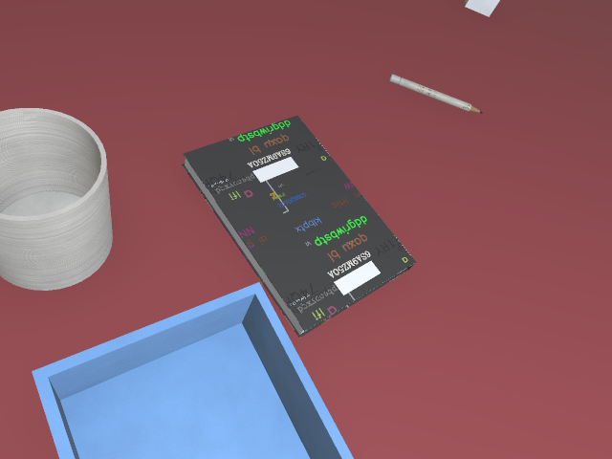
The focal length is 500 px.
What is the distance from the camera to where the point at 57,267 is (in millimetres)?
325

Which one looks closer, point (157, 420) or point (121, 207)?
point (157, 420)

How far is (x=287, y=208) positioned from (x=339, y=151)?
10.8 cm

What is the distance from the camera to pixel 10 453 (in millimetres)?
292

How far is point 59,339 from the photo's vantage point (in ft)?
1.091

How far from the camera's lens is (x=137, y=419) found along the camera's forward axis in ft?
1.042

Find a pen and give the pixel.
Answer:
(432, 94)

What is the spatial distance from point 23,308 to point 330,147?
300 millimetres

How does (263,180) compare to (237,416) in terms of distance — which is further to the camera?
(263,180)

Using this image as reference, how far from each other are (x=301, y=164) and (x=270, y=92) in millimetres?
108

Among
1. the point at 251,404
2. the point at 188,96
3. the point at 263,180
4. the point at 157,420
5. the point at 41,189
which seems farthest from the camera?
the point at 188,96

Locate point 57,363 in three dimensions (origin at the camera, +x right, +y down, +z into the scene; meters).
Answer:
(-0.136, 0.074, 0.273)

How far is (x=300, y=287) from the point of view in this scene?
1.268 ft

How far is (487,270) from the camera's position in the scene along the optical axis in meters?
0.469

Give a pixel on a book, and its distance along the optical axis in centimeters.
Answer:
[297, 221], 41.9 centimeters

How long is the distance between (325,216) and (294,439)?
18.1 cm

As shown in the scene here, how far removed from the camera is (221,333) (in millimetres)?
363

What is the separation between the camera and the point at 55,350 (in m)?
0.328

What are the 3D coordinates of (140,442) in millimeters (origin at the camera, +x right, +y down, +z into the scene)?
(-104, 133, 311)
